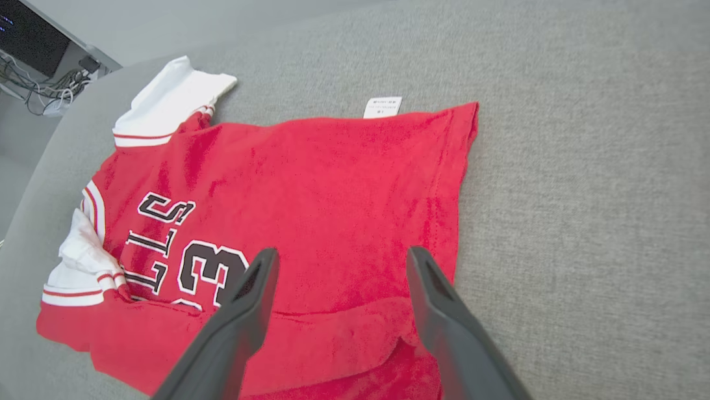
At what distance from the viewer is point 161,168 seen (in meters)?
0.289

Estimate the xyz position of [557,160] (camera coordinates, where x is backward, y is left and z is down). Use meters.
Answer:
(-0.188, -0.115, -0.022)

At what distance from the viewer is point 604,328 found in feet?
0.499

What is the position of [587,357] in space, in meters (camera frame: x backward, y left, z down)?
(-0.150, -0.107, 0.073)

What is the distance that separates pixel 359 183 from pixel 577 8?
0.201 m

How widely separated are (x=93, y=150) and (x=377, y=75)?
1.353 ft

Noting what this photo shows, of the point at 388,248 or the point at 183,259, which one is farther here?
the point at 183,259

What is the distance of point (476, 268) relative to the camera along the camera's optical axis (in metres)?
0.179

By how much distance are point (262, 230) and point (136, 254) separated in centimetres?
13.2

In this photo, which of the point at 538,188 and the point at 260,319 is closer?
the point at 260,319

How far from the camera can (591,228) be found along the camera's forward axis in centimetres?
16.9

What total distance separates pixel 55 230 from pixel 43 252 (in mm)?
31

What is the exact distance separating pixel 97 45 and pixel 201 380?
4.039 feet

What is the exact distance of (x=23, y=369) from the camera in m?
0.323

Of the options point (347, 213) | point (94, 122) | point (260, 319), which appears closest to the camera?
point (260, 319)

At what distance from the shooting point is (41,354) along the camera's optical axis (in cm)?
31.2

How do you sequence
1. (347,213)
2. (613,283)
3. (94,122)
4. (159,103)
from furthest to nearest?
(94,122)
(159,103)
(347,213)
(613,283)

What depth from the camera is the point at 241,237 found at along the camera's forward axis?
23.9 centimetres

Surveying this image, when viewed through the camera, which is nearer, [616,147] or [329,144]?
[616,147]

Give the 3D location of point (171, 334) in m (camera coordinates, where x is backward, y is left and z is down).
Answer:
(-0.224, 0.135, 0.099)

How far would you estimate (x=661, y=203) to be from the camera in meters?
0.162

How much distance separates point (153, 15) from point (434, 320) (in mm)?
996

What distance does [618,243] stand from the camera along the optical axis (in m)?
0.162
